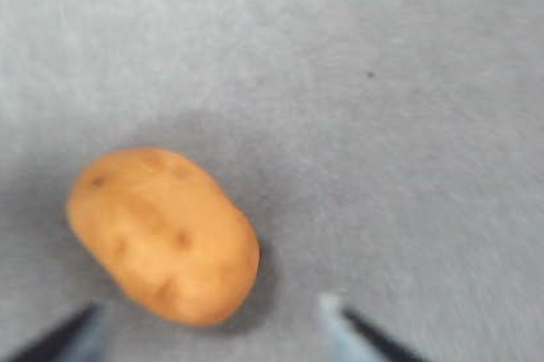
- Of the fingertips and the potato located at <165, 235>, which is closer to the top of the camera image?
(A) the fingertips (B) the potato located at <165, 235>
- B
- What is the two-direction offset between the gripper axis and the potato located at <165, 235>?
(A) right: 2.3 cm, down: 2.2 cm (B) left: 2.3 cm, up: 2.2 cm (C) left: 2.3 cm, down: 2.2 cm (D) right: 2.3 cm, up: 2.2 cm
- C
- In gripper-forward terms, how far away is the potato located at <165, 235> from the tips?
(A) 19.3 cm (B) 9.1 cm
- B
